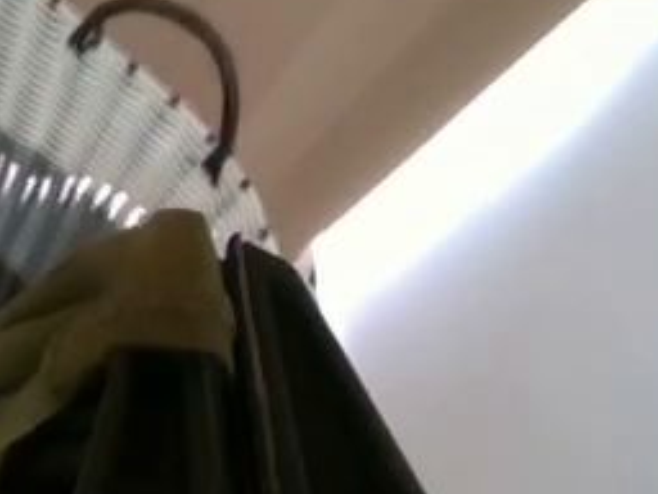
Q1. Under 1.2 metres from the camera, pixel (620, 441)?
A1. Yes

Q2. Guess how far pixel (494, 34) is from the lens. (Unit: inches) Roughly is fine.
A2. Roughly 35 inches

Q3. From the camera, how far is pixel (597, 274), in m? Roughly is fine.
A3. Roughly 0.81 metres

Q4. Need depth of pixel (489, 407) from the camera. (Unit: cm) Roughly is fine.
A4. Roughly 88 centimetres

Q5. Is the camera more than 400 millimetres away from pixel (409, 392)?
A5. Yes

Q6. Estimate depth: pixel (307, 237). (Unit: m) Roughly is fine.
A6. Roughly 1.17 metres

